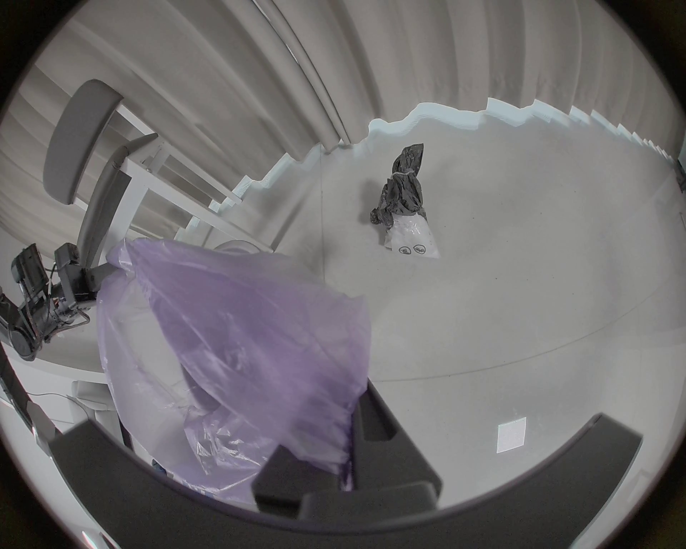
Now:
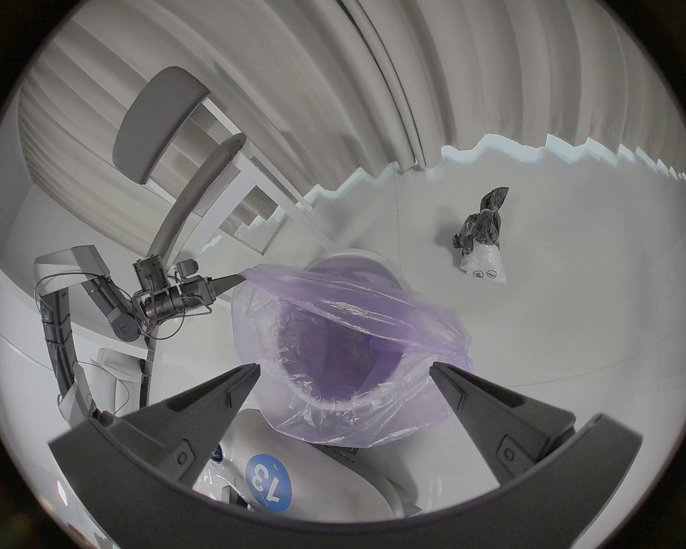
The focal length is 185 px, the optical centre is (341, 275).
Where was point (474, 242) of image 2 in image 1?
[393, 215]
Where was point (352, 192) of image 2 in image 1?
[279, 179]
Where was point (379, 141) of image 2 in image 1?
[300, 121]
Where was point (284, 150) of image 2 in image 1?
[207, 144]
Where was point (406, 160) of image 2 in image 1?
[327, 139]
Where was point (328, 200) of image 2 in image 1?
[257, 191]
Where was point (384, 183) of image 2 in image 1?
[312, 166]
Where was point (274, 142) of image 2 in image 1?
[195, 137]
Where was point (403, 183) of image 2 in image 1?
[329, 163]
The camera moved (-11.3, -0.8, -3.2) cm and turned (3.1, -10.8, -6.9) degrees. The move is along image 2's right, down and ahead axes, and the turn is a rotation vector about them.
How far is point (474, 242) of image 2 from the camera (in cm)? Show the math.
In image 1: (393, 215)
Lens distortion: too large to triangulate
Depth ≈ 32.7 cm
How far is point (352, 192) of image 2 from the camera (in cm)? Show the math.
In image 1: (279, 179)
Lens distortion: too large to triangulate
Depth ≈ 72.2 cm
